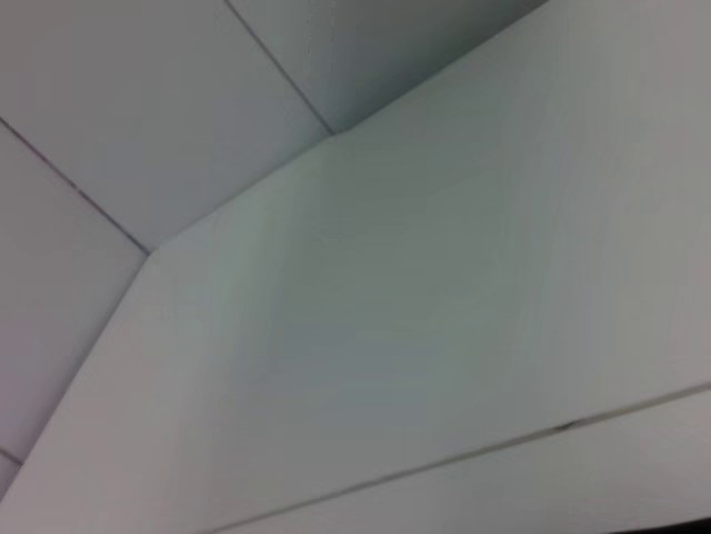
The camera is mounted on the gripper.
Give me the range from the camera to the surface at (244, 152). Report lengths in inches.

39.4 in or so.

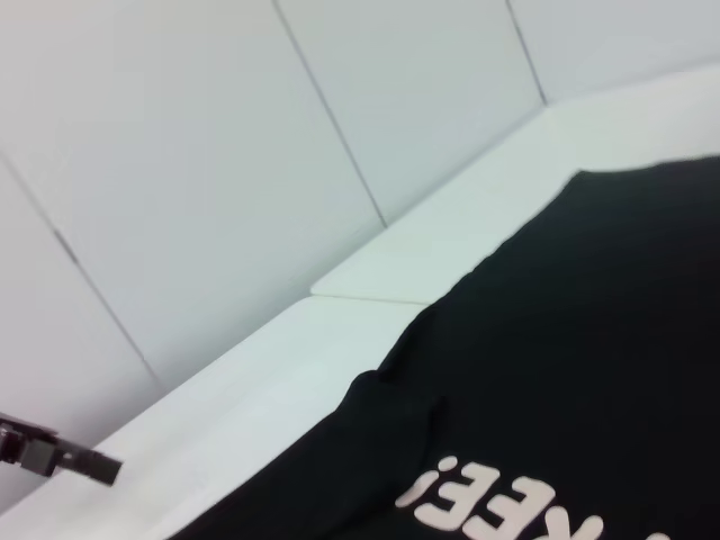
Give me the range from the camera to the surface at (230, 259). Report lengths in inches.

36.2 in or so.

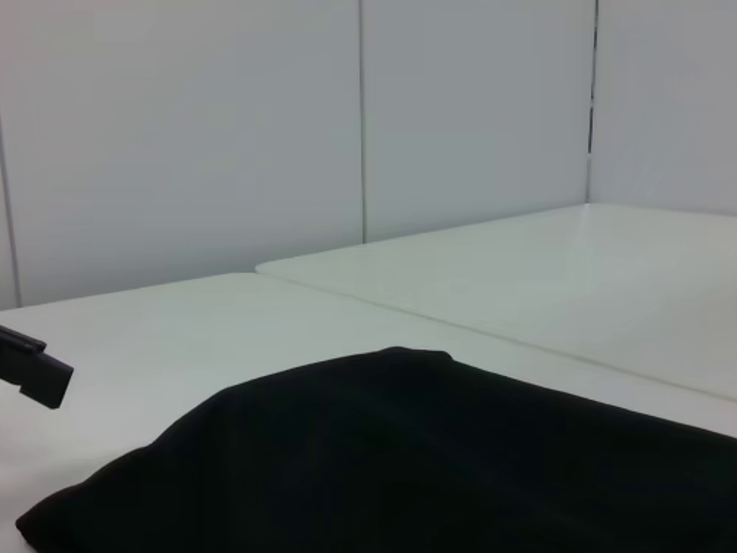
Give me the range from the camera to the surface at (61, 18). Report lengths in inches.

32.1 in or so.

